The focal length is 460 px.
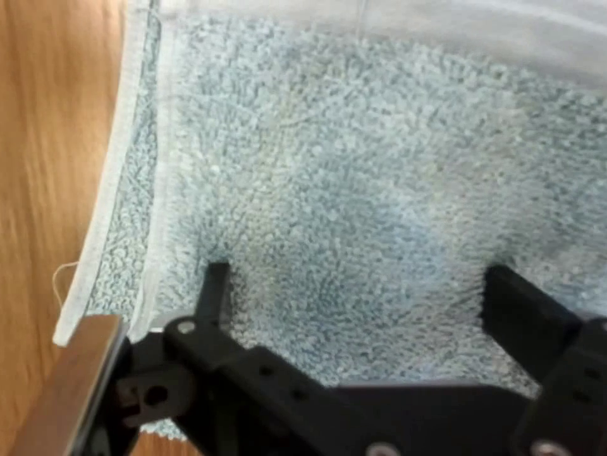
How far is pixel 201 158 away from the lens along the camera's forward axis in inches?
6.02

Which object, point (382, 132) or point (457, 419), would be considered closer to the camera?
point (457, 419)

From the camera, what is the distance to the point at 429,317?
0.167m

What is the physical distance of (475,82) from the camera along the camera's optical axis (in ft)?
0.475

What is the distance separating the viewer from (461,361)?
0.562 ft

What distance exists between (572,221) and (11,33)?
196 millimetres

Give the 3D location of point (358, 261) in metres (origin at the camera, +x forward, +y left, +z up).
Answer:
(0.161, -0.019, -0.012)

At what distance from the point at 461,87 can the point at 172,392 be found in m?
0.119

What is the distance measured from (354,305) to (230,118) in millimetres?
78

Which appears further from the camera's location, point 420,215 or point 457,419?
point 420,215

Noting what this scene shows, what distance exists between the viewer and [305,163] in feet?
0.497

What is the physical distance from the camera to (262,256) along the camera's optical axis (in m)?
0.163

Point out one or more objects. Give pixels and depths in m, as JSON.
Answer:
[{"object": "towel", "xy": [349, 159], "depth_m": 0.150}]

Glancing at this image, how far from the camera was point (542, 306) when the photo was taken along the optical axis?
0.431ft

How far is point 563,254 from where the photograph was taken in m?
0.160

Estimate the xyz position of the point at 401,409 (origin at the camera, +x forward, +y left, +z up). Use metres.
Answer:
(0.090, -0.019, -0.035)

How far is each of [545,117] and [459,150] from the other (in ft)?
0.088
